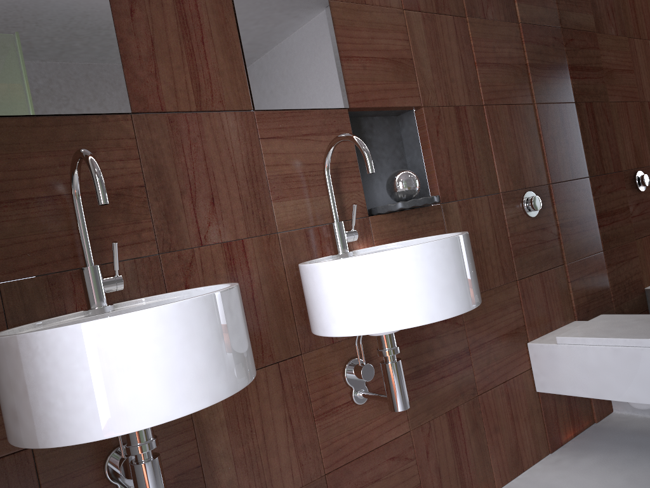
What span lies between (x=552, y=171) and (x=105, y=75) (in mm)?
1685

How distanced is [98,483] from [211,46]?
1014mm

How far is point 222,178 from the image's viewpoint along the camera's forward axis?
4.48 ft

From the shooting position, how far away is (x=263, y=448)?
1353 millimetres

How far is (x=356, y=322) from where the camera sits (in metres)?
1.19

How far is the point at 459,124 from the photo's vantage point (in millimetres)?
1917

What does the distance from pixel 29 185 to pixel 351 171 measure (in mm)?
831

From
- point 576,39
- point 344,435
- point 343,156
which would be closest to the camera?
point 344,435

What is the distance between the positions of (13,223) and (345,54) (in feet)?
3.30

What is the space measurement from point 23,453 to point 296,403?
613 mm

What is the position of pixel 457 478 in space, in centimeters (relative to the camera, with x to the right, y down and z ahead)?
(41, 72, 173)

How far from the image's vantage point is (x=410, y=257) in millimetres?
1165

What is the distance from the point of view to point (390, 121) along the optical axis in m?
1.88

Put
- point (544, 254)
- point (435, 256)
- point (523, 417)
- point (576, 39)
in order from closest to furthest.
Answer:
point (435, 256) < point (523, 417) < point (544, 254) < point (576, 39)

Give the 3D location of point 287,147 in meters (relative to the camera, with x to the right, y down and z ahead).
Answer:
(-0.10, -0.25, 1.49)

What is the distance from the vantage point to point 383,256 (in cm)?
116

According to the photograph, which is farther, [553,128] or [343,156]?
[553,128]

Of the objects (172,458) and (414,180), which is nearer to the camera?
(172,458)

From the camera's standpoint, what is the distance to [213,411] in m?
1.29

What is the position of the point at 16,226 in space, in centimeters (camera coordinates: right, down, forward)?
(-60, -3, 109)

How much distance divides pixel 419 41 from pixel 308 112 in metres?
0.55

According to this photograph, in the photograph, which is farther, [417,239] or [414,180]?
[414,180]

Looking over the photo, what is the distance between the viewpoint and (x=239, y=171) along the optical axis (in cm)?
140
